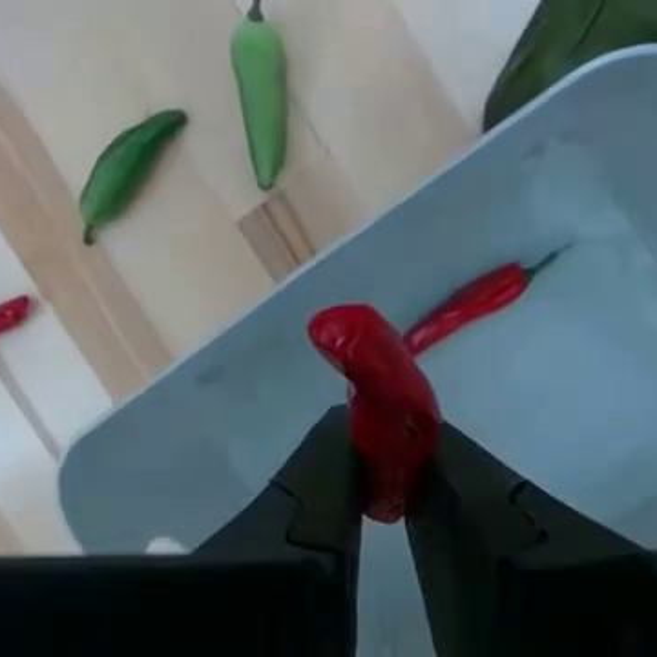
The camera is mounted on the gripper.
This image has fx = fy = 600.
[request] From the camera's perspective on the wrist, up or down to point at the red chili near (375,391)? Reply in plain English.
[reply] To line up on the red chili near (375,391), the camera view shows the gripper should go up.
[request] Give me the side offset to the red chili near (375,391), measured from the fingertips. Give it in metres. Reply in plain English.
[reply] Seen from the wrist camera, the red chili near (375,391) is offset from the fingertips by 0.003 metres to the left.
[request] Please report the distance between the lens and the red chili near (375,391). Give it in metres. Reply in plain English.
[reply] The camera is separated from the red chili near (375,391) by 0.086 metres.
